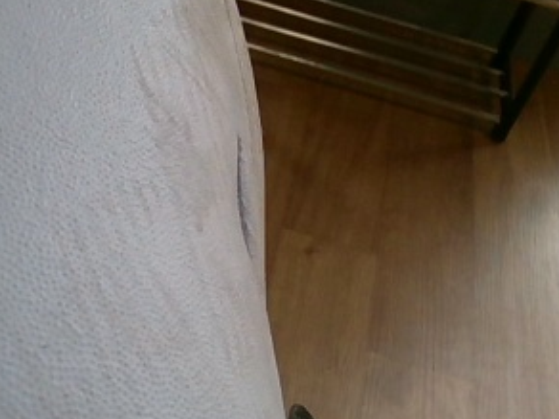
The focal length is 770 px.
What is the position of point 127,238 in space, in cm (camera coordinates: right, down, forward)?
(-1.3, 0.3, 6.6)

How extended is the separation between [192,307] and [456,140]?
3.063 ft

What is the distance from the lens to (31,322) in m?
0.058

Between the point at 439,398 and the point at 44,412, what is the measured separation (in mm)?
667

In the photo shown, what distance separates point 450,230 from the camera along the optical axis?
0.847 m

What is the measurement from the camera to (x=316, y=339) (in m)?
0.693

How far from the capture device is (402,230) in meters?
0.827

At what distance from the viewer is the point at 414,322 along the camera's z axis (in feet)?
2.433

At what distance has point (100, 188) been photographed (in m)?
0.067

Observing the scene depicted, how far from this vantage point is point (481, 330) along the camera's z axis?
75.8cm

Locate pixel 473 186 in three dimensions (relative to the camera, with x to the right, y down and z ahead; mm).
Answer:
(223, -25, 913)

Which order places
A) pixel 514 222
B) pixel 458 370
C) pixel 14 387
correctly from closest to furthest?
pixel 14 387 → pixel 458 370 → pixel 514 222

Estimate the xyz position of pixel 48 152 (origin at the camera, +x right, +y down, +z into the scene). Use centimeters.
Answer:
(-2.0, -0.5, 6.5)

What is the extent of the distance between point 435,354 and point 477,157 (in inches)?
12.67

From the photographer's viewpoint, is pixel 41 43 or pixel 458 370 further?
pixel 458 370

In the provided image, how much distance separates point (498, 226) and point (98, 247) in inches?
33.46

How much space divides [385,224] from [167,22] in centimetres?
75.4

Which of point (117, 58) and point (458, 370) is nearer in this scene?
point (117, 58)

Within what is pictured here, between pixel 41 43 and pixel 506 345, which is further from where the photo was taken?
pixel 506 345

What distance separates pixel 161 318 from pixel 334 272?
2.281ft

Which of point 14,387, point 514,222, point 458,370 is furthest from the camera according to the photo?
point 514,222

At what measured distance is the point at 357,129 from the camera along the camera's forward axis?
0.930 metres

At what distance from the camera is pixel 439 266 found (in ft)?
2.637
